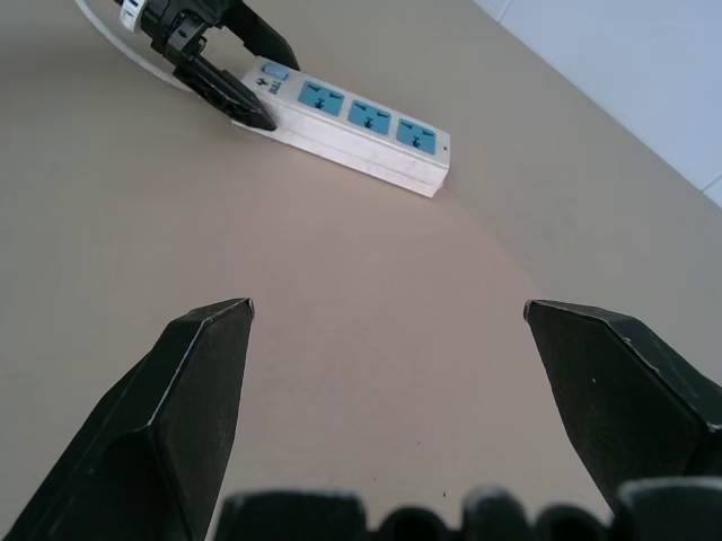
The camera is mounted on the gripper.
The estimated depth of point (530, 158) from the camera is 19.6 in.
The distance from point (168, 503) to point (368, 283) is 9.9 in.
Point (161, 45) has a depth from the camera of 11.7 in.
Between point (297, 256) and point (342, 470), the one that lies farther from the camera is point (297, 256).
Along the camera's viewing axis, point (168, 503) is 2.5 in out.
